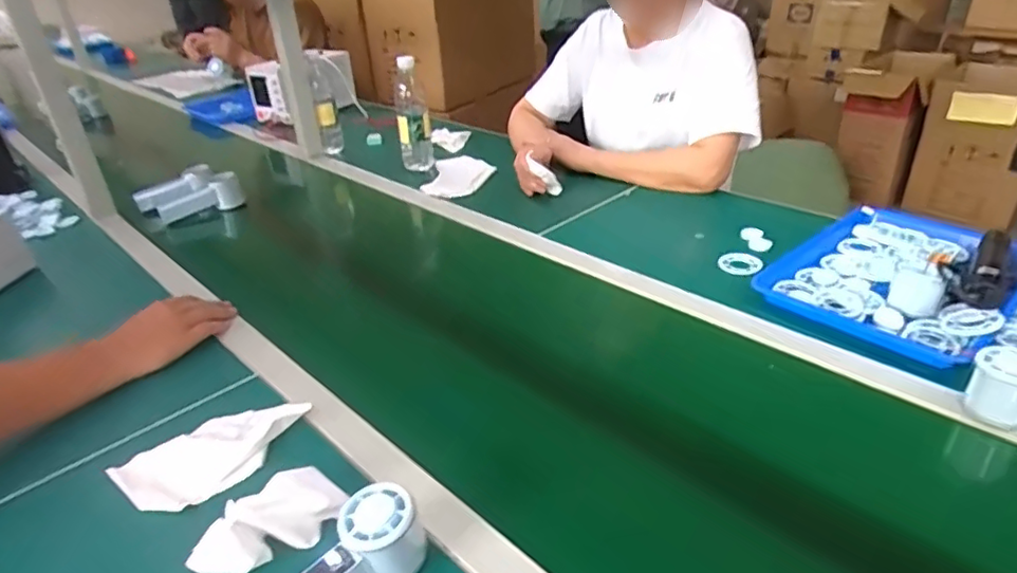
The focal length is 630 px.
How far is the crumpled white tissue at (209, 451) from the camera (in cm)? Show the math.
Endpoints: (123, 494), (312, 405)
Real span ≈ 21.2 cm
Span in the image = √((312 - 123)² + (494 - 405)²) = 209 px
Depth = focal length × real span / span in the image = 630 × 21.2 / 209 = 63.9 cm
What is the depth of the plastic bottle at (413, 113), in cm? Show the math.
Endpoints: (406, 54), (418, 172)
Real span ≈ 25.0 cm
Span in the image = √((418 - 406)² + (172 - 54)²) = 119 px
Depth = focal length × real span / span in the image = 630 × 25.0 / 119 = 132.4 cm
